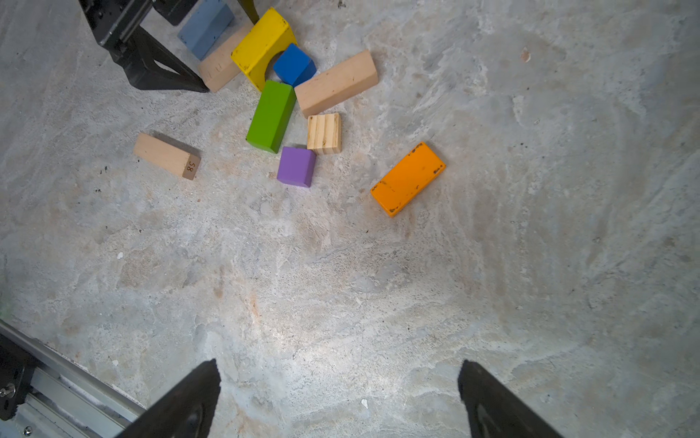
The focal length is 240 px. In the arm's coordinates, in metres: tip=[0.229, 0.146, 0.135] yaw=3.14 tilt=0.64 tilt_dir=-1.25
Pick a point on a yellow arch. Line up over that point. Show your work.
Yellow arch: pixel (261, 45)
Going straight down, the gripper lands at: (368, 318)
Error right in the image ≈ -0.089 m
Error up in the image ≈ 0.235 m
Image right, in the arm's axes = (cos(yaw), sin(yaw)) = (cos(3.14), sin(3.14)) = (-1.000, 0.002)
Image up, in the arm's axes = (-sin(yaw), cos(yaw)) = (-0.002, -1.000)
Move = error right × image right + error up × image up = -0.089 × (-1.000, 0.002) + 0.235 × (-0.002, -1.000) = (0.089, -0.235) m
Goal = tip + move = (0.229, 0.146) + (0.089, -0.235) = (0.318, -0.089) m
Length of the move = √(0.089² + (-0.235)²) = 0.251 m
Lined up before moving (within 0.02 m)? 0.251 ≥ 0.02, so no
